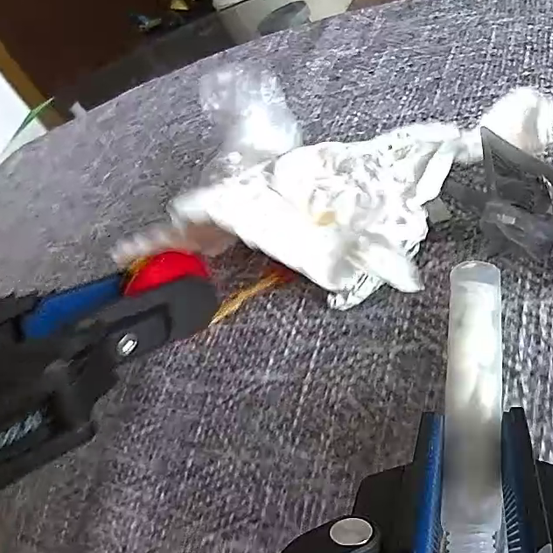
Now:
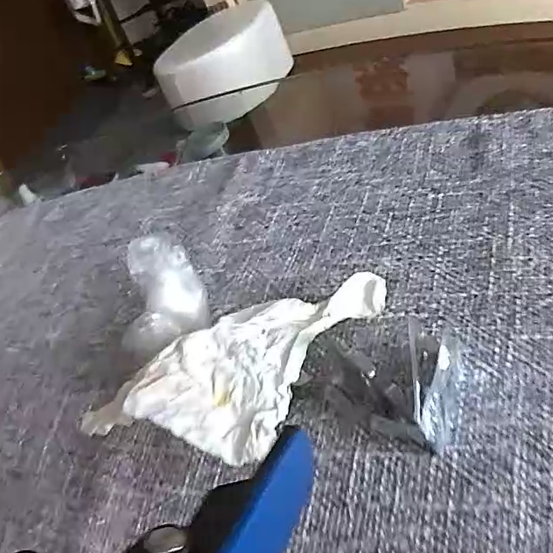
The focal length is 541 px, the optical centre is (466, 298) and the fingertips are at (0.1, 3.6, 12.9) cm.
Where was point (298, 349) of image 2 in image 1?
[440, 161]
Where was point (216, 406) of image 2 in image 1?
[314, 226]
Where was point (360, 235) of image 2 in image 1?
[493, 69]
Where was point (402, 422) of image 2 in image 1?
out of view
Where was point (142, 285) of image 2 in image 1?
[217, 123]
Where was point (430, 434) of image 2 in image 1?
out of view
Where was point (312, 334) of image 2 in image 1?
[459, 151]
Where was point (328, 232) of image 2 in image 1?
[452, 68]
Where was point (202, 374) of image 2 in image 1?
[297, 193]
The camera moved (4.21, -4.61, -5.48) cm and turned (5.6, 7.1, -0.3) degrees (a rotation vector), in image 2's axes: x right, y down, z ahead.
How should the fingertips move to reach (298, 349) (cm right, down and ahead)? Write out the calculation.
In image 1: (440, 161)
Lens distortion: small
Corrected for the turn = (440, 161) rotated by (-5.6, -7.1, 0.3) degrees = (374, 214)
Shift in y = 214 - 349 = -135 px
Pixels from centre = 214 - 298 = -84 px
Depth = (focal length × move down - pixels from centre × move ahead) / shift = (541 × (-4.61) - (-84) × (-5.48)) / (-135) = (-2494.01 - 460.32) / (-135) = -2954.33 / (-135) = 21.9 cm
Right of the camera ≈ -7.0 cm
Down from the camera ≈ 2.2 cm
From the fingertips = (right, down, depth) - fingertips = (-7.0, 2.2, 21.9) - (0.1, 3.6, 12.9) = (-7.1, -1.4, 9.0) cm
Between the fingers? no
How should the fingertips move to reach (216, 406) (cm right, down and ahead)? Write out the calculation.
In image 1: (314, 226)
Lens distortion: too large to triangulate
Depth ≈ 19.4 cm
Right of the camera ≈ -9.8 cm
Down from the camera ≈ 4.3 cm
From the fingertips = (right, down, depth) - fingertips = (-9.8, 4.3, 19.4) - (0.1, 3.6, 12.9) = (-9.9, 0.7, 6.5) cm
Between the fingers? no
